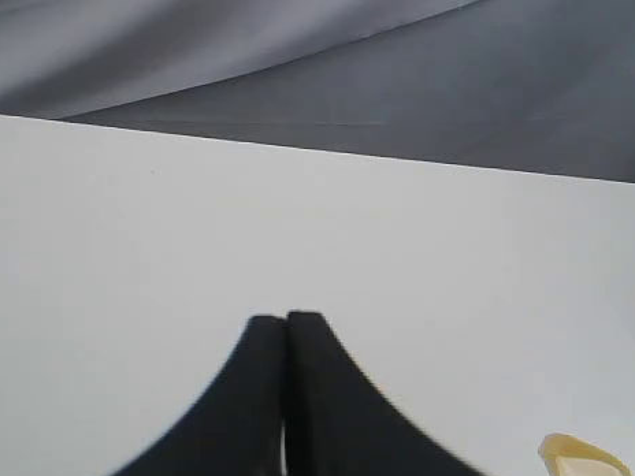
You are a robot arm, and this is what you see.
- What's the z-distance of the point at <553, 383> from the camera? No need to be exact.
- 16 inches
- Depth-wise, which is further back, the pale blob located at <589, 473> or the point at <606, 309>?
- the point at <606, 309>
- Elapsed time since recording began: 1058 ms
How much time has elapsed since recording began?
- 1058 ms have elapsed since recording began.
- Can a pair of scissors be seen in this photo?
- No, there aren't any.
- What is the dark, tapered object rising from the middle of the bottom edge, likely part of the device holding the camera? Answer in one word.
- Gripper
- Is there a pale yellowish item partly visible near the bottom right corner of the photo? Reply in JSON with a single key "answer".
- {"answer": "yes"}
